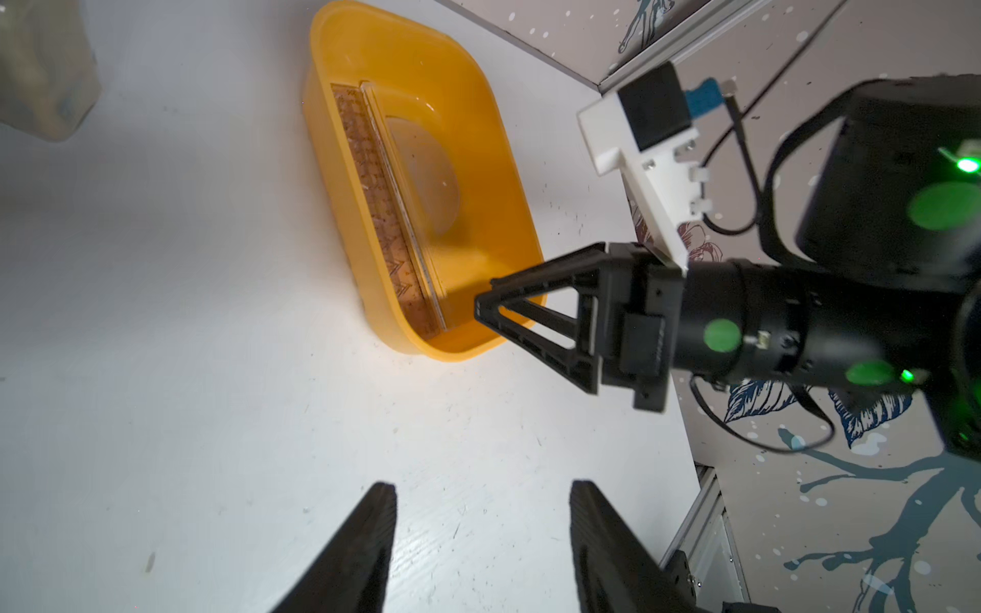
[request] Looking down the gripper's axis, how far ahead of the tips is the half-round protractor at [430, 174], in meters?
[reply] Ignoring sideways offset, the half-round protractor at [430, 174] is ahead of the fingertips along the gripper's pointing direction by 0.28 meters.
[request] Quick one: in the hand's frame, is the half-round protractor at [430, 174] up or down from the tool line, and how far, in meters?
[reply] For the arm to point straight at the half-round protractor at [430, 174], its up/down shift in the gripper frame is 0.04 meters up.
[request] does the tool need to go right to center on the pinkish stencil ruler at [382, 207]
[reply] no
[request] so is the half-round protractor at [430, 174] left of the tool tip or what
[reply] yes
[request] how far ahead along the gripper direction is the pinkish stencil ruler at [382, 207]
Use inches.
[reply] The forward distance from the fingertips along the gripper's axis to the pinkish stencil ruler at [382, 207] is 9 inches.
